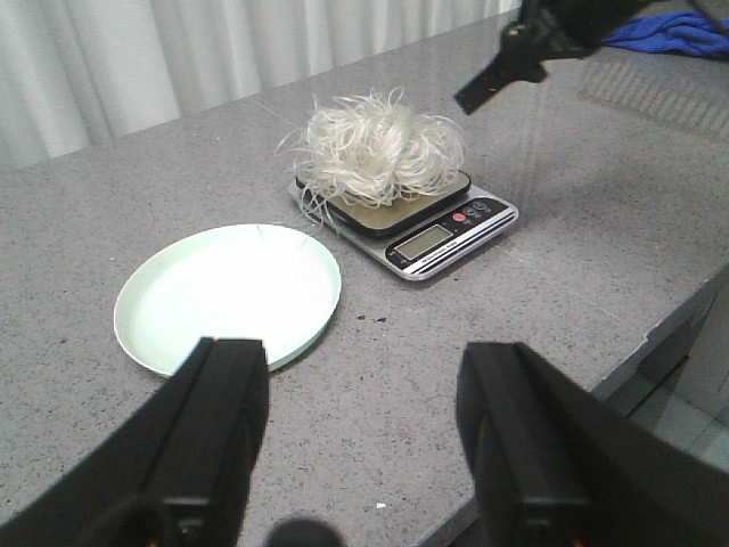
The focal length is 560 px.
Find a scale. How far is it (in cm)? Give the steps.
Pixel: (418, 236)
Endpoints: (355, 244), (516, 209)
Apparent size = sqrt((516 - 355)**2 + (244 - 209)**2) = 165 px
Real size ~ 16.0 cm
Depth = focal length * real size / apparent size = 560 * 16.0 / 165 = 54.3 cm
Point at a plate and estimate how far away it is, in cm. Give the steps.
Pixel: (262, 282)
Endpoints: (115, 305), (338, 292)
Apparent size = sqrt((338 - 115)**2 + (305 - 292)**2) = 223 px
Real size ~ 17.9 cm
Depth = focal length * real size / apparent size = 560 * 17.9 / 223 = 45.0 cm
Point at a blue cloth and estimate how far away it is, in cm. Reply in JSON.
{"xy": [685, 31], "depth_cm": 88.0}
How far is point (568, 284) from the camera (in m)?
0.479
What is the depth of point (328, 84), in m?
0.860
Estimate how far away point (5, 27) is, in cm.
61.5
